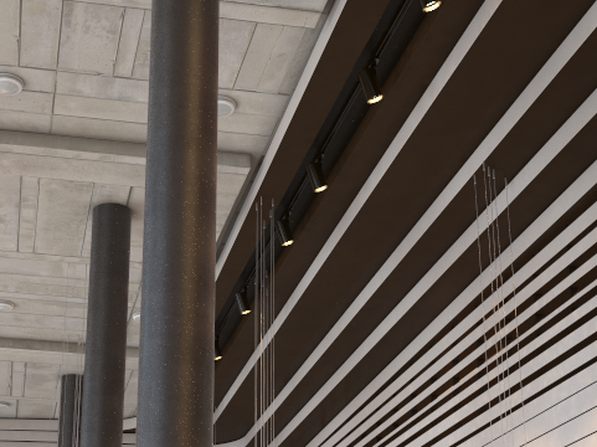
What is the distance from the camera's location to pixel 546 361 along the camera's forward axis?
29.4ft

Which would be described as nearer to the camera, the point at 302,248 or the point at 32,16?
the point at 32,16

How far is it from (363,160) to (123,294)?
2.47 m

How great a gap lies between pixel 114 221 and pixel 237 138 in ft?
4.97

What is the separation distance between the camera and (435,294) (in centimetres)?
1097

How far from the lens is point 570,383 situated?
8.55 metres

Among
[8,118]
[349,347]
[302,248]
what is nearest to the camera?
[8,118]

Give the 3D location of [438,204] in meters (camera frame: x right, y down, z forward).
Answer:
(1.20, -0.15, 9.81)

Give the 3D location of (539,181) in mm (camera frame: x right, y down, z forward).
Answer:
(1847, -297, 8915)

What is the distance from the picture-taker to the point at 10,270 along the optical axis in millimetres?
12030

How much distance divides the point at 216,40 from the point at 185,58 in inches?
11.1

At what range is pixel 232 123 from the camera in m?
9.40

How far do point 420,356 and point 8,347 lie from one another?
544cm

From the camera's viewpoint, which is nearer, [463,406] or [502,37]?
[502,37]

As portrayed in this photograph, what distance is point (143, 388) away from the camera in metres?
5.19

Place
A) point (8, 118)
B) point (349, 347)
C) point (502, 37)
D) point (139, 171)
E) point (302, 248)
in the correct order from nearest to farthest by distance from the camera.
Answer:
point (502, 37) → point (8, 118) → point (139, 171) → point (302, 248) → point (349, 347)

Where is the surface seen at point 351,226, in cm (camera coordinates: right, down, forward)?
(49, 4, 1038)

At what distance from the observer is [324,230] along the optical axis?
1086 centimetres

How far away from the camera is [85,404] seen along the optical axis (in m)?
9.54

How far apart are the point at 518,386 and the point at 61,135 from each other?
176 inches

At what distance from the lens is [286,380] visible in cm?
1458

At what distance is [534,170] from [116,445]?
13.6 ft
